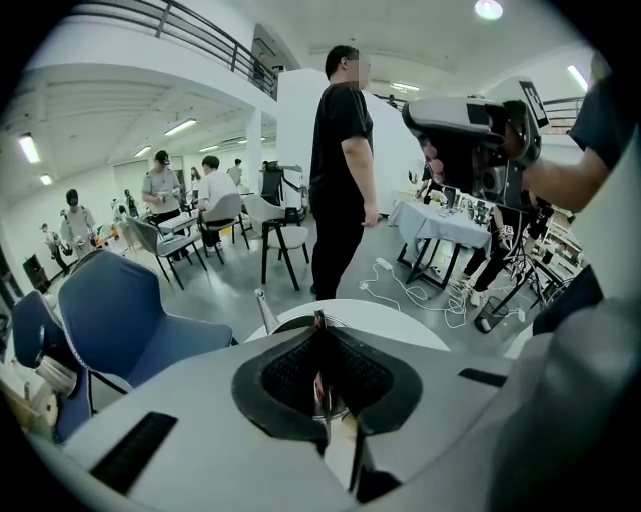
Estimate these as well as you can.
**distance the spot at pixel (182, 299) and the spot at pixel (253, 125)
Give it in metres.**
3.618 metres.

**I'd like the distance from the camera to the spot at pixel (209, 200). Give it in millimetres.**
1444 millimetres.

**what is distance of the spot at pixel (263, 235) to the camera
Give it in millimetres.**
1182 millimetres.

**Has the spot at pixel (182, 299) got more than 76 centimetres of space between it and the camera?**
Yes.

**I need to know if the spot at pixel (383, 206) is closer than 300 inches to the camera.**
Yes.

